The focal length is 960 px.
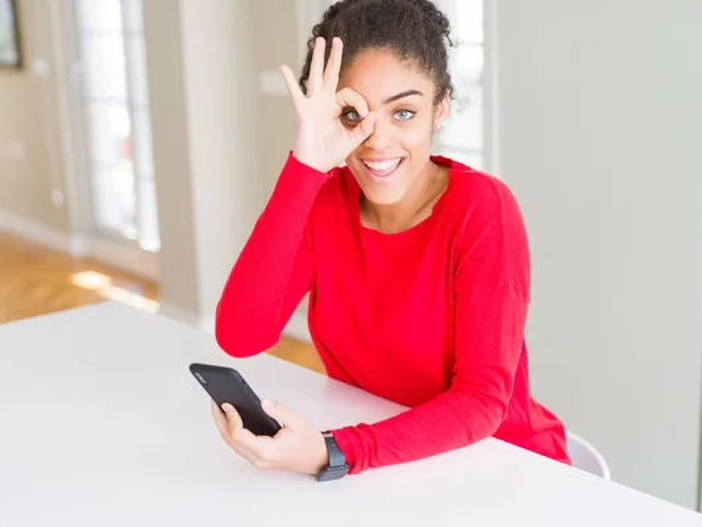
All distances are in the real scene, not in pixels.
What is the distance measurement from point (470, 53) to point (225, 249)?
158 cm

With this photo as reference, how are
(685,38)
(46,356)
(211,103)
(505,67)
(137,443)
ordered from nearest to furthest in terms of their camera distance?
(137,443), (46,356), (685,38), (505,67), (211,103)

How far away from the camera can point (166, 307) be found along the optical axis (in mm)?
4415

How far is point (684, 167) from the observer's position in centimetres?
237

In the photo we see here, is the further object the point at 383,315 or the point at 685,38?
the point at 685,38

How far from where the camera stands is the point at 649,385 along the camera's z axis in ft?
8.34

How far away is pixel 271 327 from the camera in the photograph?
62.8 inches

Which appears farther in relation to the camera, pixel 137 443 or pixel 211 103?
pixel 211 103

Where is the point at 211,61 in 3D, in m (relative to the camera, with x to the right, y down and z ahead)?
(-0.58, -0.85, 4.01)

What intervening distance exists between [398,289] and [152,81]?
9.70ft

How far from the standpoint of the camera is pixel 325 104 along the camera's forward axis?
1458 mm

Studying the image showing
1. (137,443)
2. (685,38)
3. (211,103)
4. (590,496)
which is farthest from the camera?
(211,103)

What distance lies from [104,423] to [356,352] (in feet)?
1.35

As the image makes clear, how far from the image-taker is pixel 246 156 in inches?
163

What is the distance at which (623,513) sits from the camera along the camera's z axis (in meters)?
1.12

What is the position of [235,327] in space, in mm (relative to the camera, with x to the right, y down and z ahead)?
(-190, 105, 1574)

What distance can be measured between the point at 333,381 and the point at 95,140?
4121 millimetres

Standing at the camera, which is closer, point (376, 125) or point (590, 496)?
point (590, 496)

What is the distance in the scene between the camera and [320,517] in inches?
44.9

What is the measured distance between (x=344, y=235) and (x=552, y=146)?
4.13ft

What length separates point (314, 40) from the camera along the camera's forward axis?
1.61 meters

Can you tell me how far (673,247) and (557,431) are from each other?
101cm

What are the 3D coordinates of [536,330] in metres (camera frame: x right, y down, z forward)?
(0.55, 0.20, 2.83)
